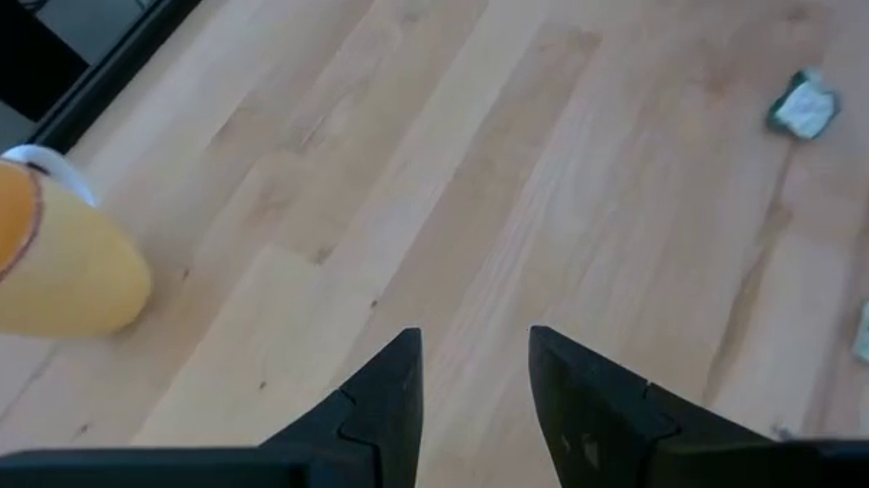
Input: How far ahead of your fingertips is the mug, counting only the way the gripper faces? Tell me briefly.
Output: Around 0.123 m forward.
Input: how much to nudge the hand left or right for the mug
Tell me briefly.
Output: Approximately 0.201 m left.
